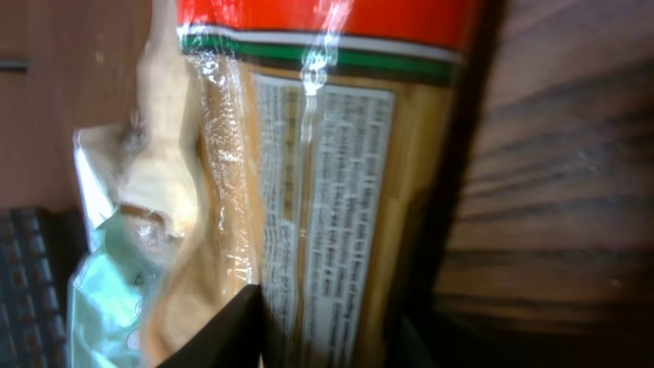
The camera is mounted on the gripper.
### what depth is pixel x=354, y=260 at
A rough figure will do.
7 centimeters

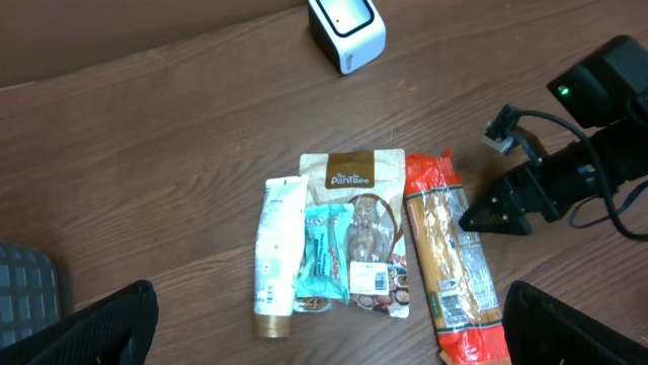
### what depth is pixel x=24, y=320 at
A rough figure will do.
35 centimeters

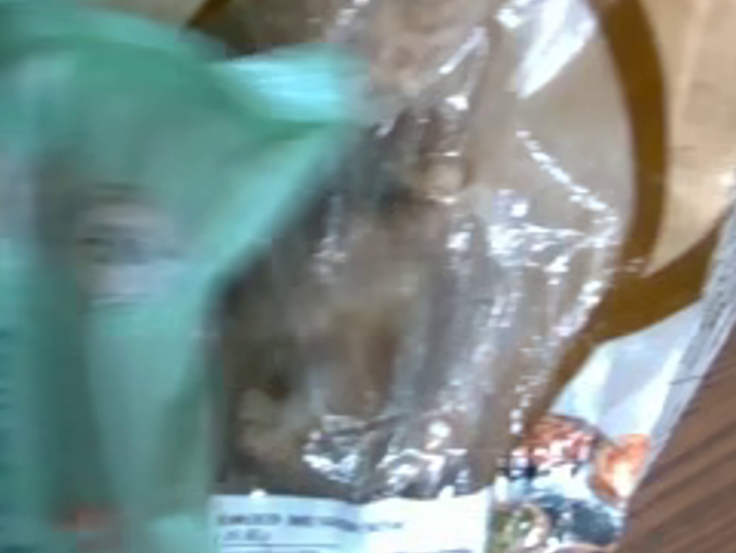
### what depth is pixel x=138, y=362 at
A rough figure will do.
12 centimeters

